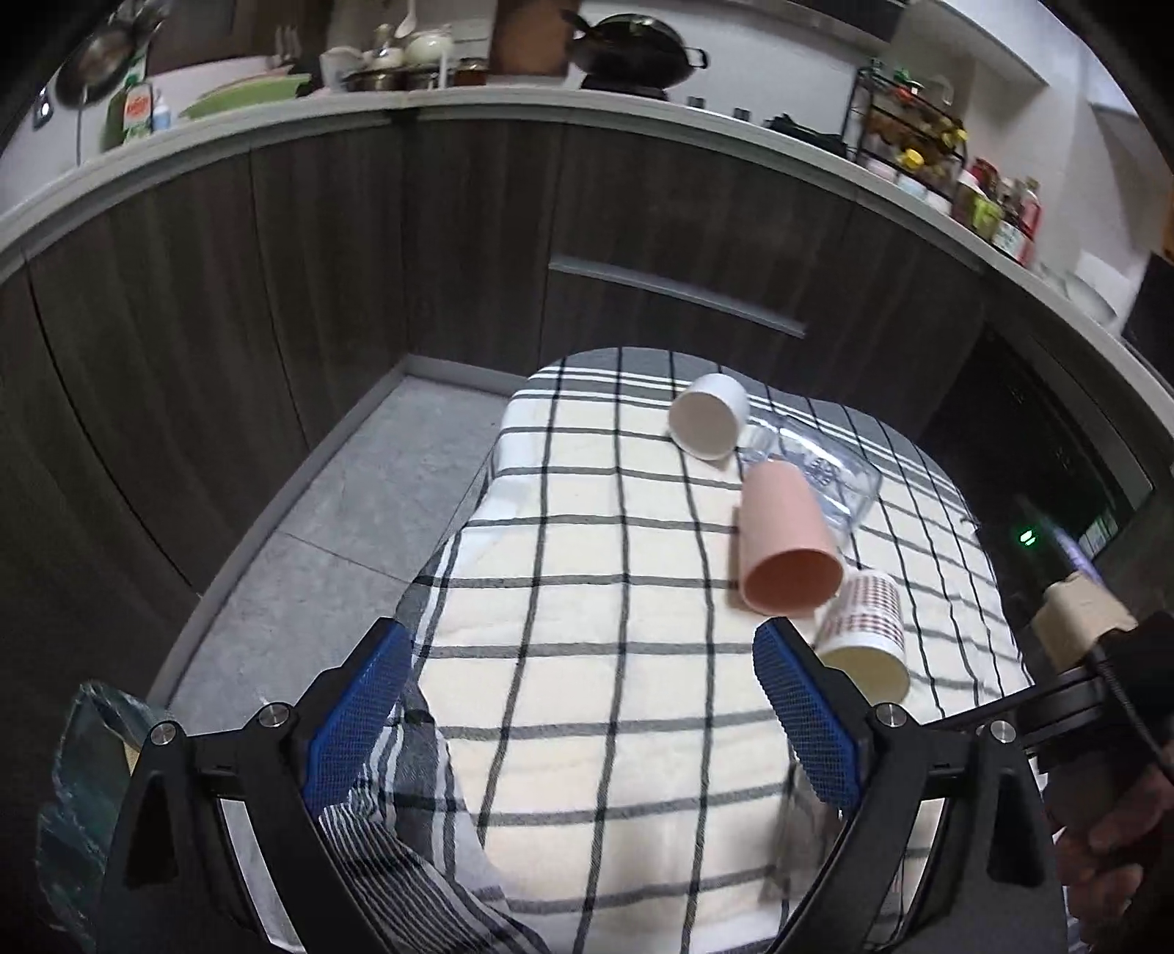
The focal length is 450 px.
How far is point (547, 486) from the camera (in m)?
0.36
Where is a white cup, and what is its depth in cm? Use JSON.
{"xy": [706, 419], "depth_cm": 39.0}
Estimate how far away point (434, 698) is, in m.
0.23
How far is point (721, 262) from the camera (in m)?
0.83
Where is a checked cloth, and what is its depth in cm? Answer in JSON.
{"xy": [585, 773], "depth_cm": 21.7}
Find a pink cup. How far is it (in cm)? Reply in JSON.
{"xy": [780, 577], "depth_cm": 30.6}
